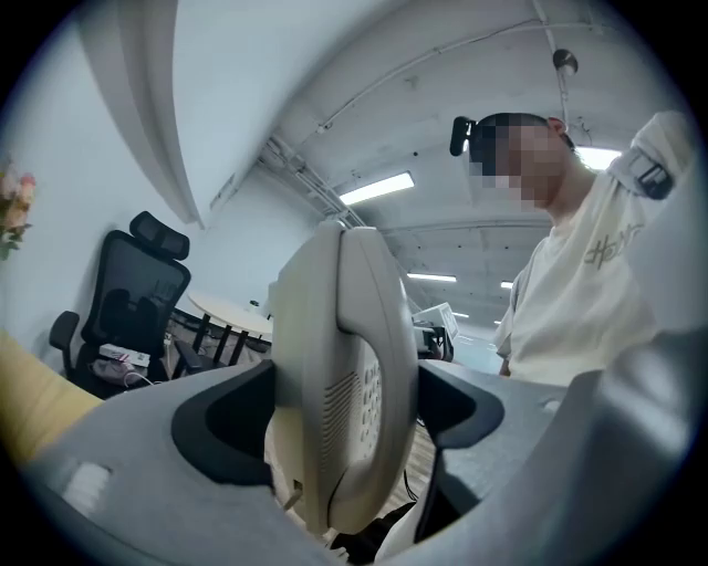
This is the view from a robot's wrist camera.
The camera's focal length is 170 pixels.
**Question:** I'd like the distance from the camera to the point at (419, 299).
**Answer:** Looks like 5.9 m.

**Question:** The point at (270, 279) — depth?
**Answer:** About 2.9 m.

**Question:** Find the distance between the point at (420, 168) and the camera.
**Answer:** Approximately 2.0 m.

